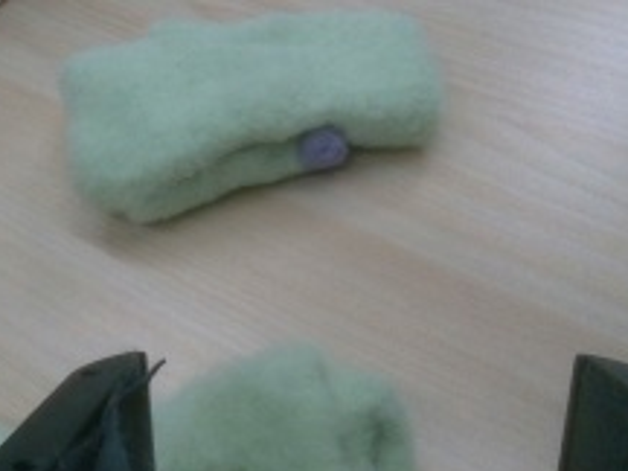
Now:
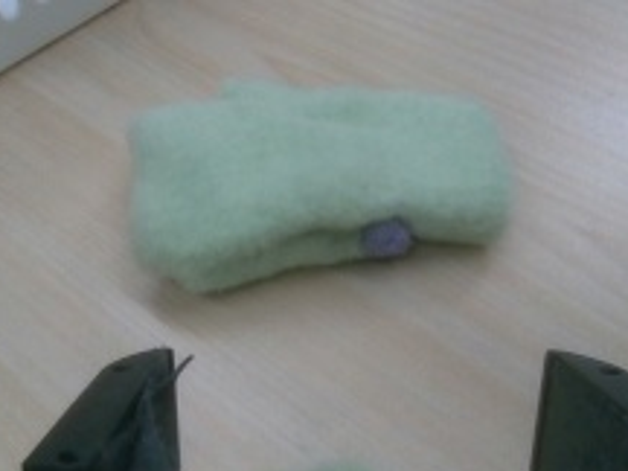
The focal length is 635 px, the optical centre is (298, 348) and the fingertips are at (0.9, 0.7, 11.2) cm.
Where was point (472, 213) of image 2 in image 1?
[402, 112]
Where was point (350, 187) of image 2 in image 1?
[279, 98]
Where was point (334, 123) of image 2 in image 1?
[260, 45]
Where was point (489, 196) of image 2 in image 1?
[418, 93]
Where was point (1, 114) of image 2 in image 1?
out of view
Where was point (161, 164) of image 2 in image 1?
[92, 100]
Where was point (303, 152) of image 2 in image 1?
[231, 73]
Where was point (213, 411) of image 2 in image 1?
[171, 331]
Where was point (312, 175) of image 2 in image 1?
[241, 92]
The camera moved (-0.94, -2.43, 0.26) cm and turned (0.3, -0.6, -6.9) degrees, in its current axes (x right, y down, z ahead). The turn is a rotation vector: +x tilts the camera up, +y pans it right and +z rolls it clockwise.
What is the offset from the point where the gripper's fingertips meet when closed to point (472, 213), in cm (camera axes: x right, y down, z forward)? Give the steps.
Match in image 1: (402, 112)
Lens distortion: small
Without the rotation = (402, 112) rotated by (-0.3, 0.6, 6.9) degrees = (436, 130)
Parallax in y = 130 − 213 = -83 px
Pixels from centre = 130 − 348 = -218 px
Depth = (focal length × move down − pixels from centre × move ahead) / parallax = (635 × (-2.43) − (-218) × 0.26) / (-83) = (-1543.05 − (-56.68)) / (-83) = -1486.37 / (-83) = 17.9 cm
Right of the camera = (x − centre x) × depth / focal length = (472 − 298) × 17.9 / 635 = 4.9 cm
Down from the camera = (y − centre y) × depth / focal length = (213 − 348) × 17.9 / 635 = -3.8 cm
Offset = (right, down, depth) − fingertips = (4.9, -3.8, 17.9) − (0.9, 0.7, 11.2) = (4.0, -4.5, 6.7) cm
Would the fingertips close on that exact spot? no
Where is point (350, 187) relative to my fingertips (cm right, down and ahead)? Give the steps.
Match in image 1: (279, 98)
Lens distortion: small
Without the rotation = (279, 98) rotated by (-0.3, 0.6, 6.9) degrees = (316, 102)
Parallax in y = 102 − 187 = -85 px
Pixels from centre = 102 − 348 = -246 px
Depth = (focal length × move down − pixels from centre × move ahead) / parallax = (635 × (-2.43) − (-246) × 0.26) / (-85) = (-1543.05 − (-63.96)) / (-85) = -1479.09 / (-85) = 17.4 cm
Right of the camera = (x − centre x) × depth / focal length = (350 − 298) × 17.4 / 635 = 1.4 cm
Down from the camera = (y − centre y) × depth / focal length = (187 − 348) × 17.4 / 635 = -4.4 cm
Offset = (right, down, depth) − fingertips = (1.4, -4.4, 17.4) − (0.9, 0.7, 11.2) = (0.5, -5.1, 6.2) cm
Would the fingertips close on that exact spot? no
